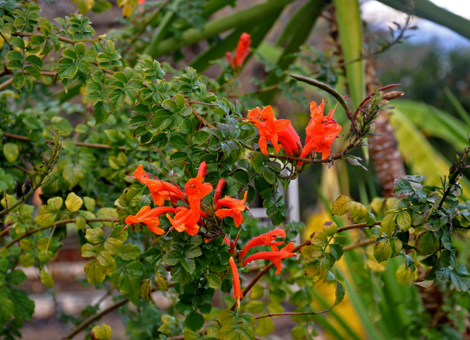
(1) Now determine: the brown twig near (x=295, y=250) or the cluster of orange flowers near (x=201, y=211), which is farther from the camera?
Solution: the brown twig
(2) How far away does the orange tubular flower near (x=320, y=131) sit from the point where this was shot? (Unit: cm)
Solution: 41.4 centimeters
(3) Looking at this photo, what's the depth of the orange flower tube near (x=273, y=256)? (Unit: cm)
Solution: 45.9 centimeters
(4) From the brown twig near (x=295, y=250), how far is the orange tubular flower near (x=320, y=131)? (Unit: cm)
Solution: 11.7 centimeters
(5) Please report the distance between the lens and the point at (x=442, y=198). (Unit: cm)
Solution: 40.2 centimeters
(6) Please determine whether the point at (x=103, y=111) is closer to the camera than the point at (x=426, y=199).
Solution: no
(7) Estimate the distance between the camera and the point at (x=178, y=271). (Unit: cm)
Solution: 41.0 centimeters
